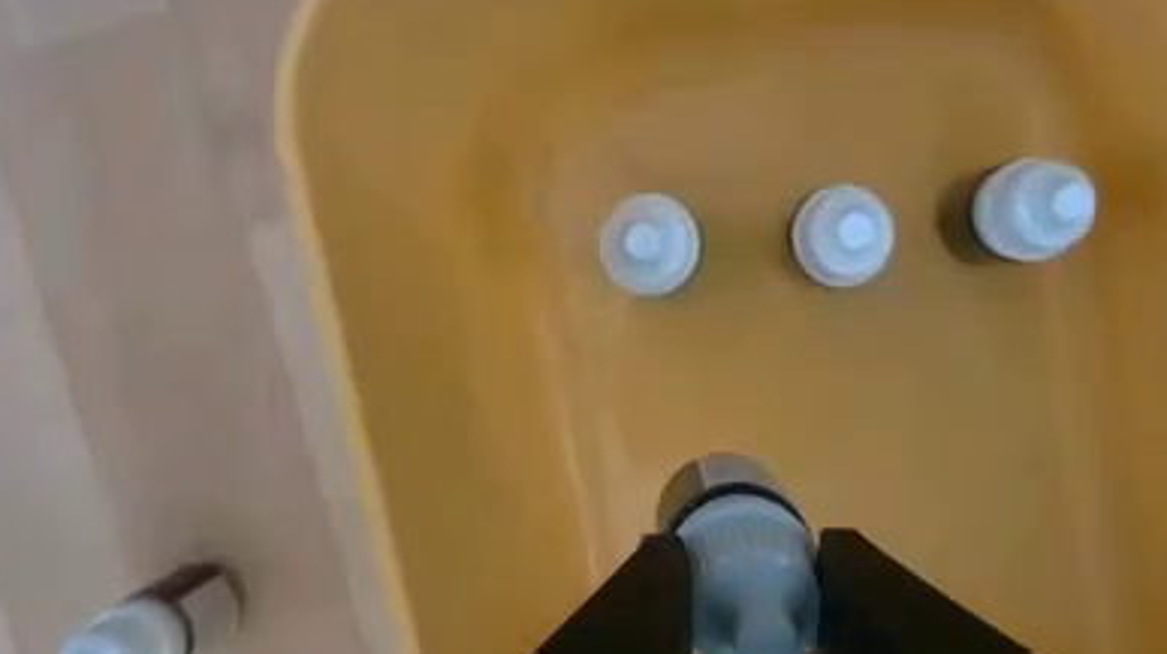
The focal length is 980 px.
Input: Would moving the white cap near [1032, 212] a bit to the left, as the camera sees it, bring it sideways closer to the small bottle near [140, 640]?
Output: Yes.
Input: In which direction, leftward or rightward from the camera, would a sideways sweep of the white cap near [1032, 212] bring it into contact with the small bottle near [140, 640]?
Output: Leftward.
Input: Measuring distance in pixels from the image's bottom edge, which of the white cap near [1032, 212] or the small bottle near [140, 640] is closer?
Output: The small bottle.
